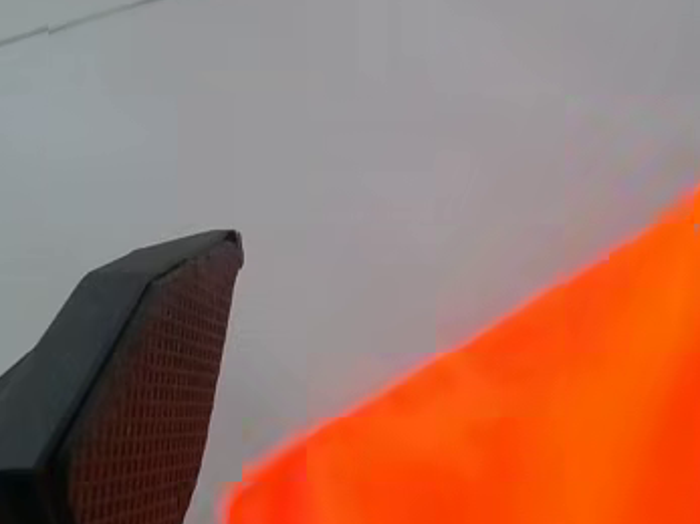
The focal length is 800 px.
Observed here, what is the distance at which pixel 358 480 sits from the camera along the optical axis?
0.527 feet

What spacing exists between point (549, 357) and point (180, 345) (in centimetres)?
11.0

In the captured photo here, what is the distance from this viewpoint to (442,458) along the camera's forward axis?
163 millimetres

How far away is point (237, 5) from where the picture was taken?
31.0 centimetres

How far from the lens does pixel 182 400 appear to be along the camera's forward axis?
3.39 inches

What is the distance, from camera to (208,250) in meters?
0.096

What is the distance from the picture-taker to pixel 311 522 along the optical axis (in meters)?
0.157

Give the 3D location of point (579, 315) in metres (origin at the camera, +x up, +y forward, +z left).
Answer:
(-0.012, 0.178, -0.052)

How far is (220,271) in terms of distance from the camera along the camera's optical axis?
0.328 feet

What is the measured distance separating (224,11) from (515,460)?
0.215m

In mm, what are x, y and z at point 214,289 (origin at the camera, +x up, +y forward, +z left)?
(-3, 98, 16)

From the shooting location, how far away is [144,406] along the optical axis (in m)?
0.076

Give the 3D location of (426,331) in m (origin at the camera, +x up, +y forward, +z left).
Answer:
(-0.017, 0.198, -0.019)

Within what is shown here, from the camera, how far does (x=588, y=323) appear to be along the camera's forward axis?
175mm
